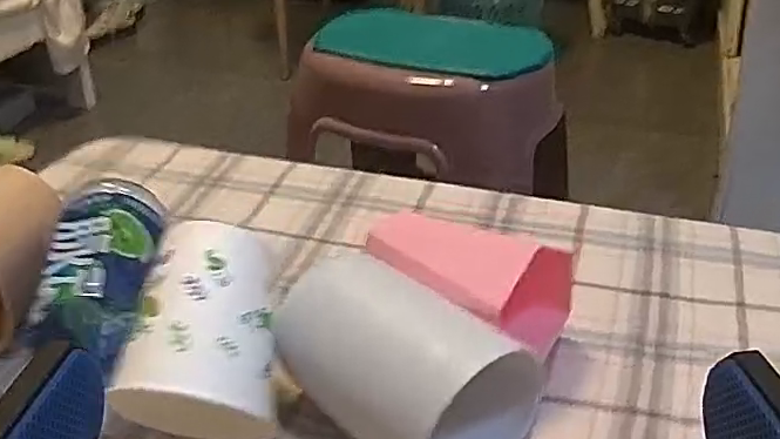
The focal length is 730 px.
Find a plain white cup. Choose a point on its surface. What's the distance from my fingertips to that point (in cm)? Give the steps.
Where the fingertips would meet: at (413, 339), depth ~ 12.9 cm
Plain white cup: at (429, 387), depth ~ 23.7 cm
Forward = object depth - fingertip depth = 23.7 - 12.9 = 10.8 cm
Right of the fingertips ~ 0.6 cm
Down from the fingertips ~ 4.8 cm
Straight-line distance = sqrt(forward**2 + right**2 + down**2) = sqrt(10.8**2 + 0.6**2 + 4.8**2) = 11.8 cm
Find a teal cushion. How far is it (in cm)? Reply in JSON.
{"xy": [391, 38], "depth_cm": 92.8}
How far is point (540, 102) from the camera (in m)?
0.850
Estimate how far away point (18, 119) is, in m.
1.820
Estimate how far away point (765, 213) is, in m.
1.238
